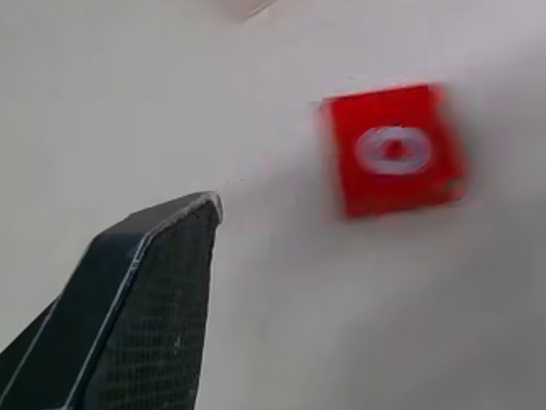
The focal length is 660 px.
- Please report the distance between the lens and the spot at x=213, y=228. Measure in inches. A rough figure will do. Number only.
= 4
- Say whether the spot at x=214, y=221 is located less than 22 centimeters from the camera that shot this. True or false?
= True.
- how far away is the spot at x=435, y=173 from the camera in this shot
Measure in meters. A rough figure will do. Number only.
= 0.14
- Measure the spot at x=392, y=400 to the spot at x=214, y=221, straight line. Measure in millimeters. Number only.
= 47
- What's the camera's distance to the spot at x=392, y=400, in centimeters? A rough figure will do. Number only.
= 12
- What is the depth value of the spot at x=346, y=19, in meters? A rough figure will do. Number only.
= 0.17
